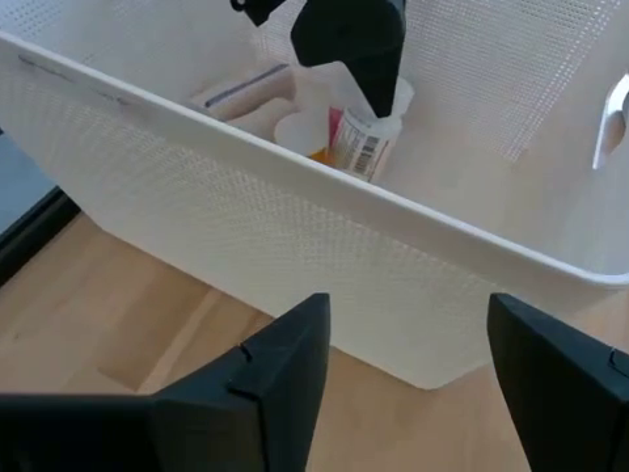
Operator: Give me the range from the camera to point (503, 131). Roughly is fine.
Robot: 0.39 m
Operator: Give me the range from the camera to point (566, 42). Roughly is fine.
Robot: 0.32 m
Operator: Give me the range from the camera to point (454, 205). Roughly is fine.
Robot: 0.39 m
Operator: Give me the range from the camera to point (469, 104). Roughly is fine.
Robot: 0.39 m
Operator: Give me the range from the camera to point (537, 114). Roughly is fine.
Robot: 0.36 m
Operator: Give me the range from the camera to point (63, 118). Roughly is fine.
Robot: 0.22 m
